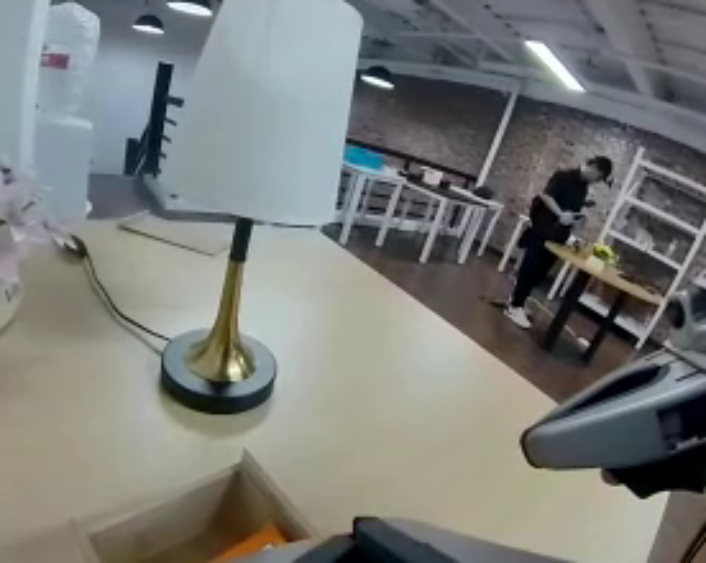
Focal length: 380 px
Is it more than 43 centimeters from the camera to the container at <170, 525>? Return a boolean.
false
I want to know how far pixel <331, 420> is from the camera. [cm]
about 40.0 centimeters
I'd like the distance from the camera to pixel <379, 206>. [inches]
about 180.2 inches
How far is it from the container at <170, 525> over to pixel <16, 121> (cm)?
about 107.9 centimeters
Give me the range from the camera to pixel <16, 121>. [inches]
about 30.1 inches
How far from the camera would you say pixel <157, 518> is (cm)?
about 19.0 centimeters
